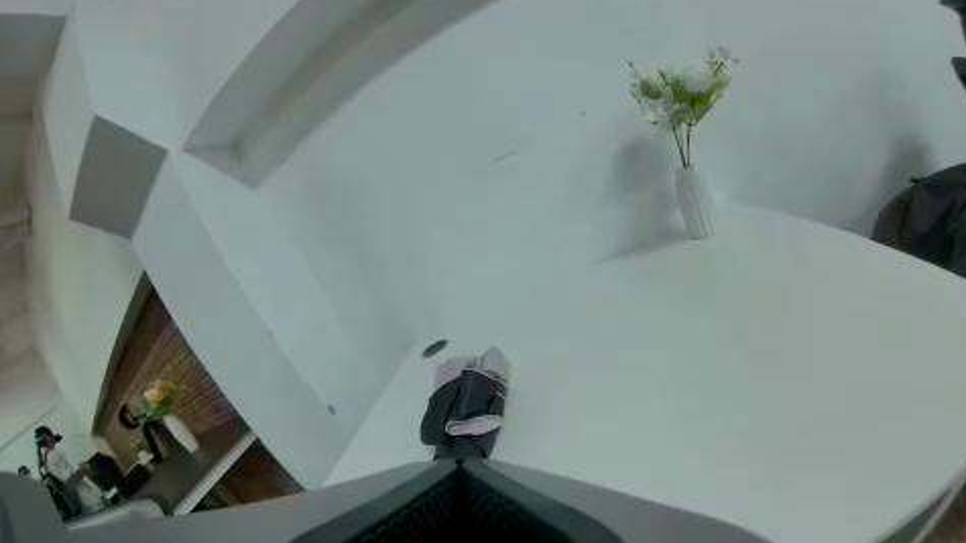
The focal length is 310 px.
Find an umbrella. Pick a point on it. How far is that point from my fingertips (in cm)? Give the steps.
Where the fingertips would meet: pixel (437, 457), depth: about 10.7 cm
Umbrella: pixel (464, 401), depth: about 30.9 cm
Forward = object depth - fingertip depth = 30.9 - 10.7 = 20.2 cm
Right of the fingertips: about 1.5 cm
Down from the fingertips: about 3.8 cm
Straight-line distance = sqrt(forward^2 + right^2 + down^2) = sqrt(20.2^2 + 1.5^2 + 3.8^2) = 20.6 cm
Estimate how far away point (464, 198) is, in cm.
61.4
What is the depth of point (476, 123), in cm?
54.6
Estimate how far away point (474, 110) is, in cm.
53.7
